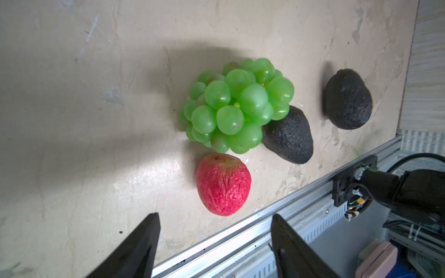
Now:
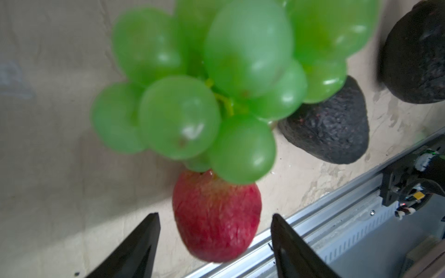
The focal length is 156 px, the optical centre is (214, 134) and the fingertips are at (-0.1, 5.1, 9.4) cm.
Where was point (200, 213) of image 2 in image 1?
[218, 179]
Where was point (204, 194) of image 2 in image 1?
[220, 168]
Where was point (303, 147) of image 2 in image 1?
[275, 150]
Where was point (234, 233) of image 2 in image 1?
[235, 194]
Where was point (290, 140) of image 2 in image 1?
[267, 146]
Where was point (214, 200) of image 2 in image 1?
[226, 171]
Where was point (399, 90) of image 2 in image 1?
[334, 120]
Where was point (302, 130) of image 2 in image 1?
[274, 138]
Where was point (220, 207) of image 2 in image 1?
[229, 176]
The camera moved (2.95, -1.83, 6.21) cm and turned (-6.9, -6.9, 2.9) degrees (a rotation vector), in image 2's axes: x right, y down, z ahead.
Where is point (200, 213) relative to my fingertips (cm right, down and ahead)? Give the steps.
Match in image 1: (218, 179)
Lens distortion: small
Without the rotation = (218, 179) rotated by (6.9, 6.9, -2.9) degrees = (238, 159)
Shift in y = 159 − 213 = -54 px
Pixels from centre = 159 − 134 = 25 px
Depth = (focal length × move down − pixels from centre × move ahead) ÷ shift = (156 × (-1.83) − 25 × 6.21) ÷ (-54) = (-285.48 − 155.25) ÷ (-54) = -440.73 ÷ (-54) = 8.2 cm
Right of the camera ≈ -0.7 cm
Down from the camera ≈ 3.8 cm
From the fingertips = (right, down, depth) − fingertips = (-0.7, 3.8, 8.2) − (-0.1, 5.1, 9.4) = (-0.6, -1.3, -1.2) cm
Would closing now pinch that exact spot? maybe
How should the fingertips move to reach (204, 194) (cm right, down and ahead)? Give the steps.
Match in image 1: (220, 168)
Lens distortion: small
Without the rotation = (220, 168) rotated by (6.9, 6.9, -2.9) degrees = (240, 148)
Shift in y = 148 − 194 = -46 px
Pixels from centre = 148 − 134 = 14 px
Depth = (focal length × move down − pixels from centre × move ahead) ÷ shift = (156 × (-1.83) − 14 × 6.21) ÷ (-46) = (-285.48 − 86.94) ÷ (-46) = -372.42 ÷ (-46) = 8.1 cm
Right of the camera ≈ -0.5 cm
Down from the camera ≈ 2.9 cm
From the fingertips = (right, down, depth) − fingertips = (-0.5, 2.9, 8.1) − (-0.1, 5.1, 9.4) = (-0.4, -2.2, -1.3) cm
Would closing now pinch that exact spot? no
